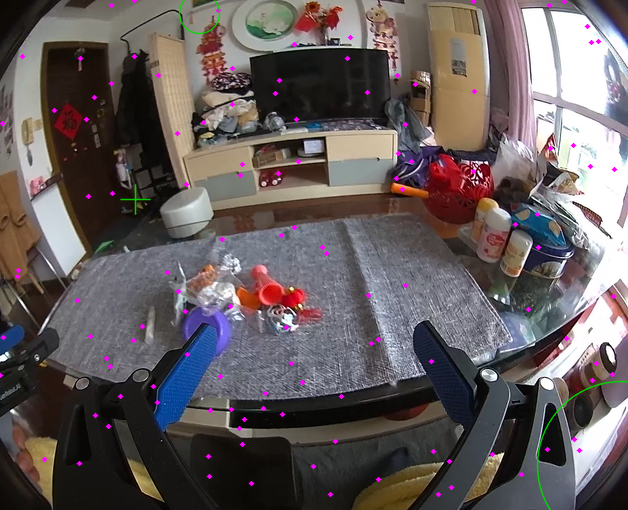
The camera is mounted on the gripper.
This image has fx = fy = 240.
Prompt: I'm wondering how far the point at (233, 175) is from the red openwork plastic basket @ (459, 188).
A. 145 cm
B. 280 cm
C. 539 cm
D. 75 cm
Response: A

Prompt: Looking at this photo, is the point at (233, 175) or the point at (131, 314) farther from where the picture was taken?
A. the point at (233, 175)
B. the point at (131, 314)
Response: A

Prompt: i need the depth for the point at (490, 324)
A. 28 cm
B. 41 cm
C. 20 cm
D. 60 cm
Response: A

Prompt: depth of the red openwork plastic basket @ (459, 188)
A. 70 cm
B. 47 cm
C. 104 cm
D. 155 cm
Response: B

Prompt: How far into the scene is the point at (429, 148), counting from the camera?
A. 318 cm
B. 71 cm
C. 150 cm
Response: C

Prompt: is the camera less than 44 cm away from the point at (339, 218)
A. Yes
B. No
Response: B

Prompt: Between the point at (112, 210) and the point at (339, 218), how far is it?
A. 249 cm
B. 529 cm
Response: A

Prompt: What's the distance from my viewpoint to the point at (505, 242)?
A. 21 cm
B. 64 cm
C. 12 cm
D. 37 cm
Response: D

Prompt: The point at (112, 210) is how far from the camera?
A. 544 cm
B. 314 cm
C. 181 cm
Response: C

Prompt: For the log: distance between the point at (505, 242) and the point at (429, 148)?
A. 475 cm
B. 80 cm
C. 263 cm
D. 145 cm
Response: D

